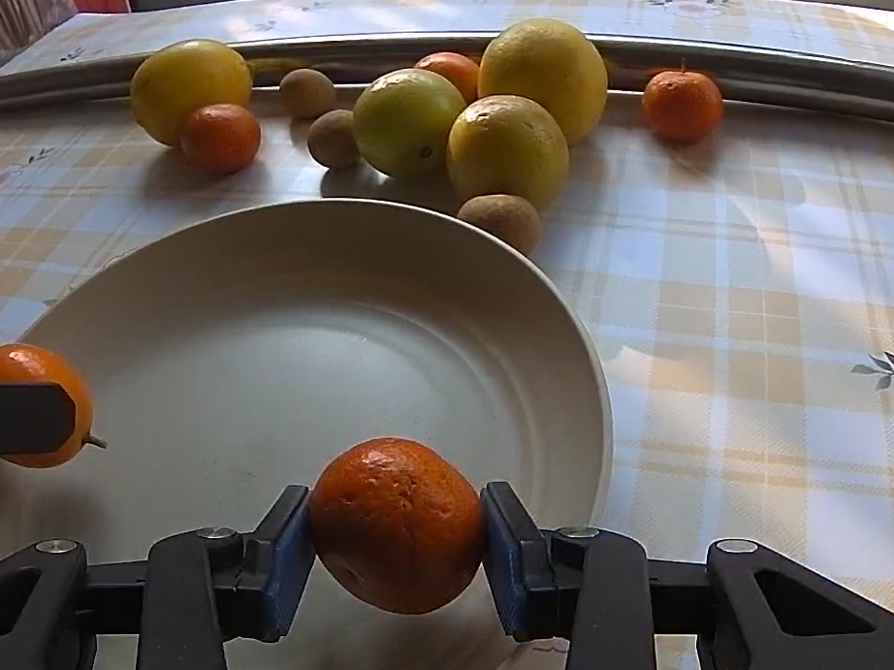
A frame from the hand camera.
Held up as a printed transparency and seen from its printed side, which side of the long steel pole seen at x=817, y=84 would the bumpier orange mandarin seen at x=398, y=522 be on, left or right? Left.
To move the view from the long steel pole seen at x=817, y=84 over to the bumpier orange mandarin seen at x=398, y=522, should the camera pan left or right? Left.
